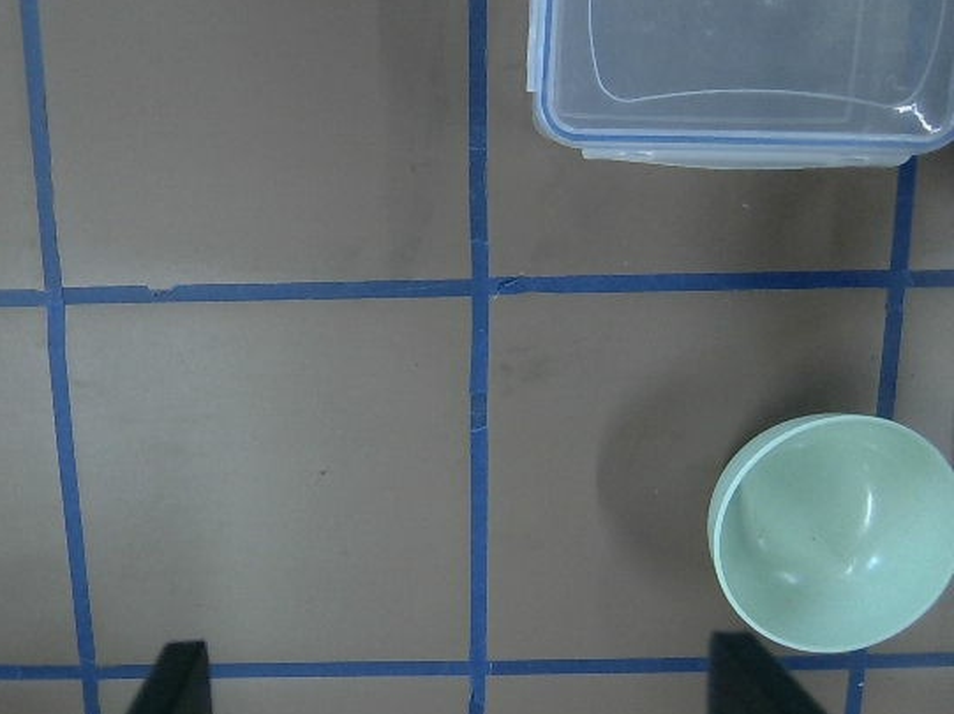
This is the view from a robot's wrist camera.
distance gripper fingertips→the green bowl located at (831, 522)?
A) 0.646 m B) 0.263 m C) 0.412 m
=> C
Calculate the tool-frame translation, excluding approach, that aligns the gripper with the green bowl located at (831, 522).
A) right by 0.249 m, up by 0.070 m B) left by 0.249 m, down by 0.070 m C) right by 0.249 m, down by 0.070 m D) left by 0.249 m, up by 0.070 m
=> C
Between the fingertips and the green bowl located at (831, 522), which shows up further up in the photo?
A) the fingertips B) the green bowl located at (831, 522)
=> B
